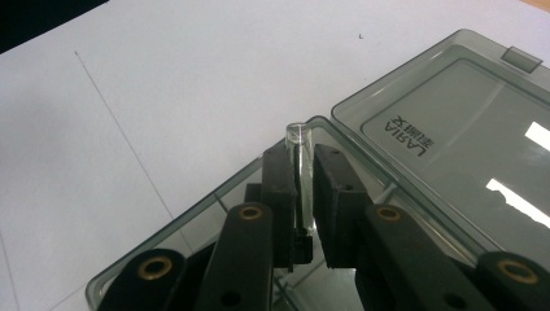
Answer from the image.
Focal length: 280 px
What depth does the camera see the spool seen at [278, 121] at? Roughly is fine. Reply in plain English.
I don't see a spool.
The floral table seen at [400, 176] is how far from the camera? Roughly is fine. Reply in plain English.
The camera can't see the floral table from here.
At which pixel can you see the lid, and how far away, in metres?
[467, 149], 0.17 meters
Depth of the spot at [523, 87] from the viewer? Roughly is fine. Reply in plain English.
Close to 0.18 meters.
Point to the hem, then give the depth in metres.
This photo doesn't show any hem.
